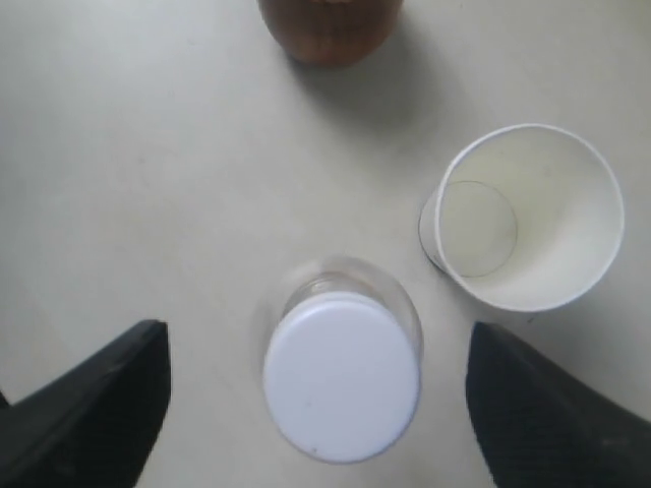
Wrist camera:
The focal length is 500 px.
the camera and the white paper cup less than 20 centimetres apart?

No.

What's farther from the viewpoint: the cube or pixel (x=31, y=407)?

Not in the image.

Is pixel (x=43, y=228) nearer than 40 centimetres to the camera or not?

Yes.

